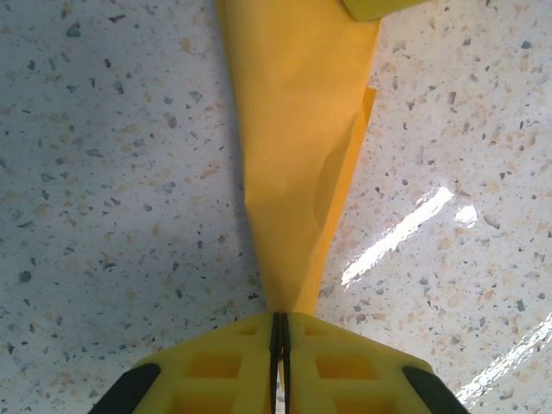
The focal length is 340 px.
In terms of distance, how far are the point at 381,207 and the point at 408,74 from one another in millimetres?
39

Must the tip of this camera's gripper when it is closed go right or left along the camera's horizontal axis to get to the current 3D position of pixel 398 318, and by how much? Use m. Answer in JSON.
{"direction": "right", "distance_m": 0.038}

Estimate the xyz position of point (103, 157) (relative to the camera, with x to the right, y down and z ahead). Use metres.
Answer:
(-0.049, -0.014, 0.095)

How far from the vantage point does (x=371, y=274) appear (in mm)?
104

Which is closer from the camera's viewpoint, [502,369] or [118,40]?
[118,40]

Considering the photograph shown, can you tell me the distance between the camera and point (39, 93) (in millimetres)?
91

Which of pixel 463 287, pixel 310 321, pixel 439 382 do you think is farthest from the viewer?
pixel 463 287

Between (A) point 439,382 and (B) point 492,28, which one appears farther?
(B) point 492,28

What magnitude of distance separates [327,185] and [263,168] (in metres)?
0.019

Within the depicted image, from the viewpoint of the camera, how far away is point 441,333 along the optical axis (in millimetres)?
108

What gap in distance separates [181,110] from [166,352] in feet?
0.205

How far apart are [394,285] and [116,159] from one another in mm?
91

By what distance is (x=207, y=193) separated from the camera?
0.320 feet

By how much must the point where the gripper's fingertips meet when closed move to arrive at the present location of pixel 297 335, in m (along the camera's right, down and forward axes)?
(0.004, -0.006, -0.018)

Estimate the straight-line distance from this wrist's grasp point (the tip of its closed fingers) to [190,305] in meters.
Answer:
0.029

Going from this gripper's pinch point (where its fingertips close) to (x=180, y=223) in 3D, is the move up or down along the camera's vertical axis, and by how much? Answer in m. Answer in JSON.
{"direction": "up", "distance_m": 0.029}

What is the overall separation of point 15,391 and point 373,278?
115mm

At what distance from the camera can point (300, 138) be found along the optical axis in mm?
92

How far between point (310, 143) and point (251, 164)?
17 mm

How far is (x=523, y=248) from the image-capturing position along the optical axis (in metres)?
0.106

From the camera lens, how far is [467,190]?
102 millimetres

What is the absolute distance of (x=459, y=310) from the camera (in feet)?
0.352

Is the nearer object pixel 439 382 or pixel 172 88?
pixel 439 382

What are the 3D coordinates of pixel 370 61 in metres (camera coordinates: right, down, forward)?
(0.026, -0.040, 0.092)

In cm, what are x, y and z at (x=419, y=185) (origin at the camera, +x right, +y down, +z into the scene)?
(4.3, -0.6, 10.1)

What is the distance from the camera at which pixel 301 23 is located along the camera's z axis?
8.7 centimetres

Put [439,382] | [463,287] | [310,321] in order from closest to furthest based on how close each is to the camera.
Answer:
[439,382] < [310,321] < [463,287]
